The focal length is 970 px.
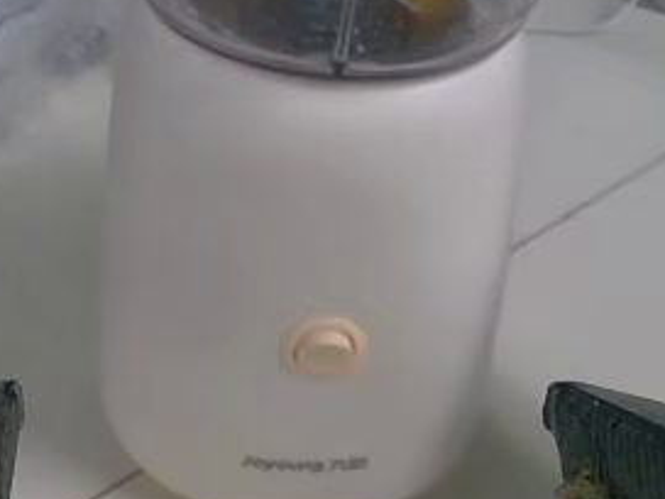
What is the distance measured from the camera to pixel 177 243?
26.1 cm

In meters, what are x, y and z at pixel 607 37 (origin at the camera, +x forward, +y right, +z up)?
(0.594, 0.157, 0.122)

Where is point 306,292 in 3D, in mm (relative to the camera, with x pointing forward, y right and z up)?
(261, -8, -12)

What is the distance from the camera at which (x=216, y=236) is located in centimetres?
25.6

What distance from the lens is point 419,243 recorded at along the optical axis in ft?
0.859

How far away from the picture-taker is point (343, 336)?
26.8 cm

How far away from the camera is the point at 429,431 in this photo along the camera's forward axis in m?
0.296

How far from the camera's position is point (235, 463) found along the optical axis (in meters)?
0.293

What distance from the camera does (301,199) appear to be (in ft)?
0.812

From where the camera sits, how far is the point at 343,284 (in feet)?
0.855

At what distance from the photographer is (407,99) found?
0.242 m

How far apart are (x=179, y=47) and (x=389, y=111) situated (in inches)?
2.18

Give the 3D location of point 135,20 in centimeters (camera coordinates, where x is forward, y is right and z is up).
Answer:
(25.8, -5.3, 6.1)
